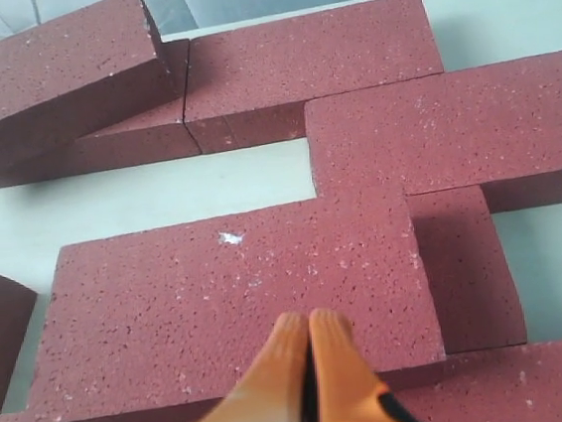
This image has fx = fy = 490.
Say the depth of the propped dark-red paver at x=236, y=288.
A: 207 mm
B: 297 mm
C: 428 mm
D: 615 mm
Answer: B: 297 mm
Estimate how far the propped dark-red paver at x=236, y=288 sits to the left or right of the gripper tips.
A: right by 44 mm
B: left by 44 mm
Answer: B: left by 44 mm
